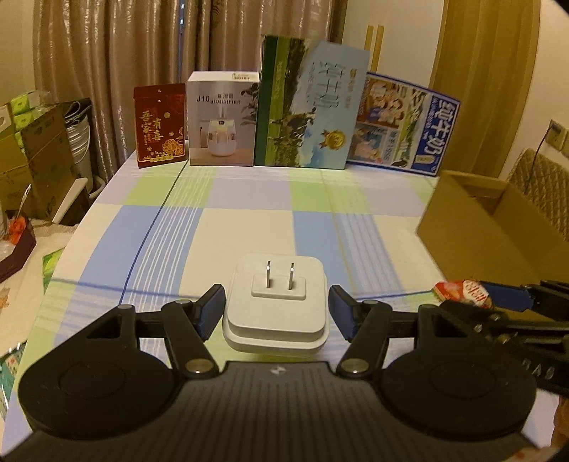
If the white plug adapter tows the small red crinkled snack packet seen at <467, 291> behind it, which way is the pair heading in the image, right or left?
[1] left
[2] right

[1] left

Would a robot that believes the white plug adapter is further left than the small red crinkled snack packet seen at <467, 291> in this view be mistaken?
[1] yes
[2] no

[2] no

